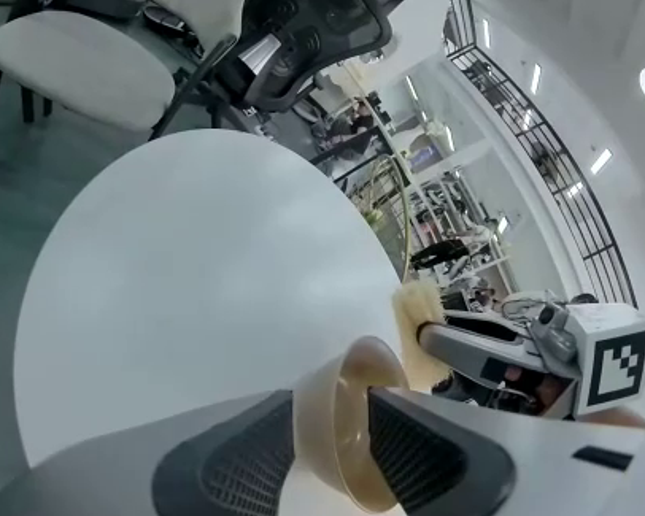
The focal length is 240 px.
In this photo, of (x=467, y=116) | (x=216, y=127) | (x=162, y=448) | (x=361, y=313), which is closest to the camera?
(x=162, y=448)

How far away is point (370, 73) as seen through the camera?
9.676ft

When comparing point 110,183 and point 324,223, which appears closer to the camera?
point 110,183

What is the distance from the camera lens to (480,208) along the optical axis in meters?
3.81

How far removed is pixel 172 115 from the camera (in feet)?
1.47

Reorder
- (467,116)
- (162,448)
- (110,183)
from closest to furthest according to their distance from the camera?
(162,448)
(110,183)
(467,116)

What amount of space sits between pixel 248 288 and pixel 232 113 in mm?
1442

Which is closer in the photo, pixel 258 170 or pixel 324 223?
pixel 258 170

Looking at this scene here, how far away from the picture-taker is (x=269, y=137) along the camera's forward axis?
1.67 m

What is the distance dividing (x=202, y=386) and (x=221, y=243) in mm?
91

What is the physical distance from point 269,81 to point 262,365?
1120mm

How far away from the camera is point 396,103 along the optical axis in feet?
14.38

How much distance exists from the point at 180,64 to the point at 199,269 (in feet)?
5.71

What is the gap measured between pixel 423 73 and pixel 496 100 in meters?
1.60

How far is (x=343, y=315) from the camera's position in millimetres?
258

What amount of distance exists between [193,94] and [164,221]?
1.35 metres

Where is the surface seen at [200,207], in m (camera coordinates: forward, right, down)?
(0.154, -0.083, -0.035)

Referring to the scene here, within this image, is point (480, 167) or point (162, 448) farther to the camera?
point (480, 167)

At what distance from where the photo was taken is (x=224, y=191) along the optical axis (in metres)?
0.18

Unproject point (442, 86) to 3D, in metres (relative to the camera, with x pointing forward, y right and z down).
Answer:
(3.942, 2.364, -3.467)

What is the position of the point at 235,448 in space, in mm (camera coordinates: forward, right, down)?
(61, -28, 59)

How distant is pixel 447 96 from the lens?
12.930 ft

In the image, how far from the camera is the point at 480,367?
0.15 metres
